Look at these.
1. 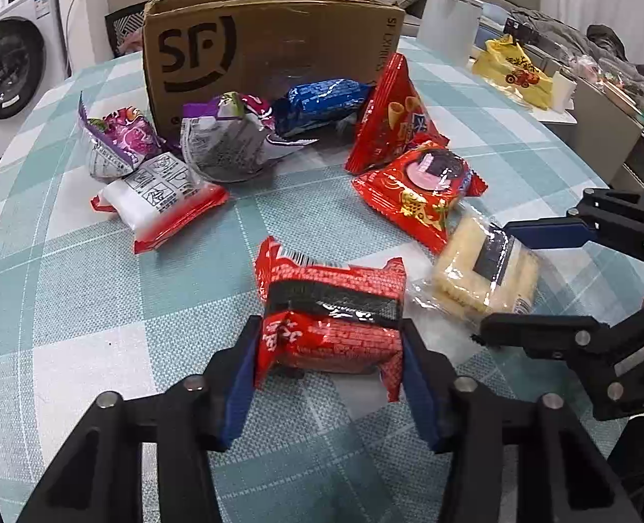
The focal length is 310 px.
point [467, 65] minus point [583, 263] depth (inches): 24.0
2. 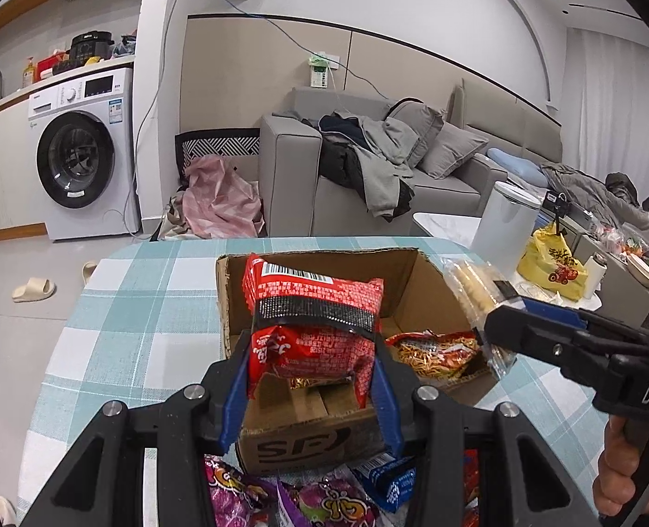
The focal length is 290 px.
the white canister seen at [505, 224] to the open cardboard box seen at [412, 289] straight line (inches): 22.3
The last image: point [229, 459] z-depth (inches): 8.8
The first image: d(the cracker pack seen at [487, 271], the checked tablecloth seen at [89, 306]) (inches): 10.3
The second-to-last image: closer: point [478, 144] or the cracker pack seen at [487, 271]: cracker pack seen at [487, 271]
